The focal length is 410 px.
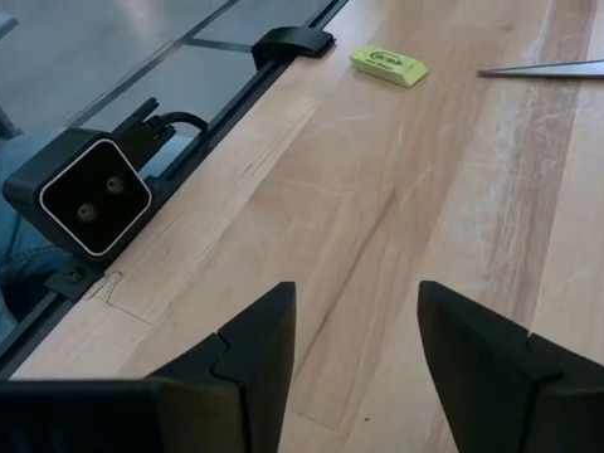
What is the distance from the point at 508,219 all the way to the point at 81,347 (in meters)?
0.196

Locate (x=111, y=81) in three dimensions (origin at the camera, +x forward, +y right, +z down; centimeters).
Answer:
(210.9, -98.0, -75.0)

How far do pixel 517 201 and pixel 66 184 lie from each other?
0.200 meters

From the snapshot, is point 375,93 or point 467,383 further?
point 375,93

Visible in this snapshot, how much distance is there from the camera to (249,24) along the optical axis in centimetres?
231.3

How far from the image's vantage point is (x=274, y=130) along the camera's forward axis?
24.9 centimetres

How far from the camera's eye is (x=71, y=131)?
189 millimetres

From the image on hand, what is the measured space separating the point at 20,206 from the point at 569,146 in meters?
0.257

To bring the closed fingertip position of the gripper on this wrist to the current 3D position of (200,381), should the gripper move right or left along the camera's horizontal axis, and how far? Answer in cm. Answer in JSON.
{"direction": "left", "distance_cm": 2.9}

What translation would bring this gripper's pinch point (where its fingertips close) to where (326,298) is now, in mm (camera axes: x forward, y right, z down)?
(61, -4, 12)

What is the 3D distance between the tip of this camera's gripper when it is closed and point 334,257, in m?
0.074

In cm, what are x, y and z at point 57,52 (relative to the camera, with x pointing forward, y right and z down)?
(245.7, -146.5, -104.6)

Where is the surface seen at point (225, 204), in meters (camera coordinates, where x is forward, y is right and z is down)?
(0.216, -0.040, -0.012)

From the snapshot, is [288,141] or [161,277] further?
[288,141]

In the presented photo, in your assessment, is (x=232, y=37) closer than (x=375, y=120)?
No

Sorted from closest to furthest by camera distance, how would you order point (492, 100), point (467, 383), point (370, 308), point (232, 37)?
1. point (467, 383)
2. point (370, 308)
3. point (492, 100)
4. point (232, 37)

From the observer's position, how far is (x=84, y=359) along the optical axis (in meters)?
0.173

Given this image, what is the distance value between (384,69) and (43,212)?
20.6 cm

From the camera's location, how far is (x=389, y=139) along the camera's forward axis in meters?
0.226

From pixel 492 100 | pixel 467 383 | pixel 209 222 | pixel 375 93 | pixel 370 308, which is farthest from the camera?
pixel 375 93

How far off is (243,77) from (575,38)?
1.844 meters

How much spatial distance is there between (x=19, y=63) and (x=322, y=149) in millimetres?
2924

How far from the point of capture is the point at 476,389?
0.239 ft

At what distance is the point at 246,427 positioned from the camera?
60 mm

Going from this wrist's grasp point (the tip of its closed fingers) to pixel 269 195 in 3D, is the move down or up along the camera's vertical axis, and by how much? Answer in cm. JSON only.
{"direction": "up", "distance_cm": 3.5}

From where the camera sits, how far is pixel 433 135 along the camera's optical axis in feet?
0.727

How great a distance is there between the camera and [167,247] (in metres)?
0.204
